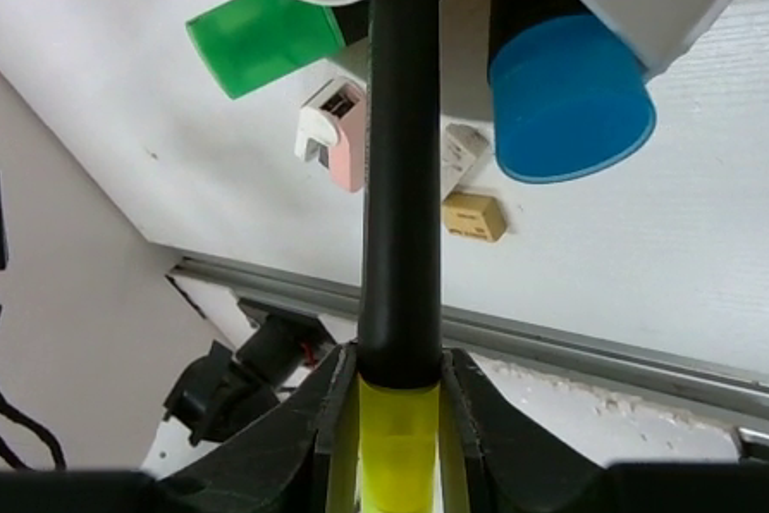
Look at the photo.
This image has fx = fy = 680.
How far to the left or right of where the gripper is pointing is the green-ended highlighter @ <264, 31>? I'd say 1.3 inches left.
Tool tip moves 1 inch along its heading. Still short of the green-ended highlighter @ <264, 31> afterwards? Yes or no? yes
